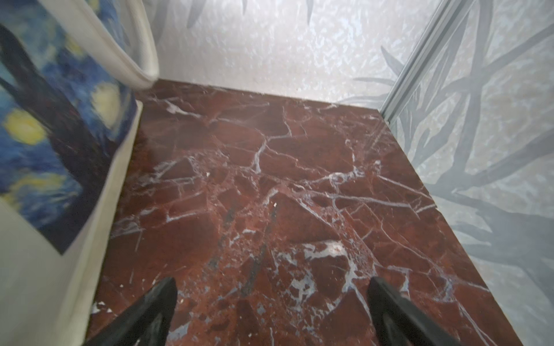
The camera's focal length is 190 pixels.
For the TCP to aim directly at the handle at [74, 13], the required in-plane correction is 95 mm to the left and 110 mm up.
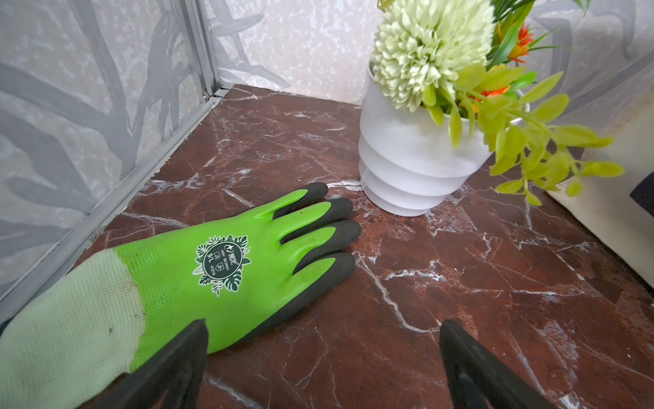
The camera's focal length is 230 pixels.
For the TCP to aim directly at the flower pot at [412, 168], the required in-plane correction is 70 mm to the right and 28 mm up.
